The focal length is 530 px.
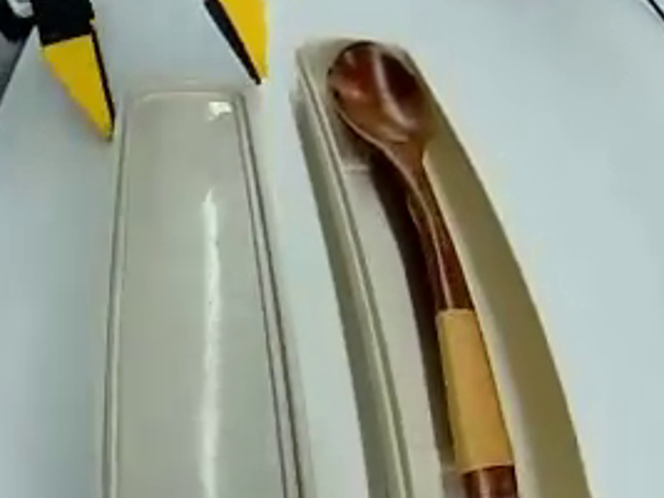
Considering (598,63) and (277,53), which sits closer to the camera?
(277,53)

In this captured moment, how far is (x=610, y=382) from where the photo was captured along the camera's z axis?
165 millimetres

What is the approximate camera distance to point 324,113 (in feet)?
0.681

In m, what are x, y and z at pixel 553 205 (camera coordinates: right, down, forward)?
(0.097, -0.023, 0.216)

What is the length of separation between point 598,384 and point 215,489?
13.3 cm

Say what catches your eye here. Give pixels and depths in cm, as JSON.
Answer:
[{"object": "wooden spoon", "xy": [419, 207], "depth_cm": 17.6}]

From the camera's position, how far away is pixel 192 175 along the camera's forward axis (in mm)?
194

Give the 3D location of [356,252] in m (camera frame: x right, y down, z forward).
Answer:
(0.008, 0.001, 0.171)

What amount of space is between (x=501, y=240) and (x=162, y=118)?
144 mm

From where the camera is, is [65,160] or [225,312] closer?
[225,312]

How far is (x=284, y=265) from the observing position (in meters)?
0.174

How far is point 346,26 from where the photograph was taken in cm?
29.5

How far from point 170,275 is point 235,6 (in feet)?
0.366

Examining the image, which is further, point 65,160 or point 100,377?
point 65,160

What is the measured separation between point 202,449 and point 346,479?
41 millimetres

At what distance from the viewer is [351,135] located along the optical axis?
0.200 metres

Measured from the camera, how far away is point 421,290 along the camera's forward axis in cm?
16.7

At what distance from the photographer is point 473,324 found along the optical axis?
0.148m
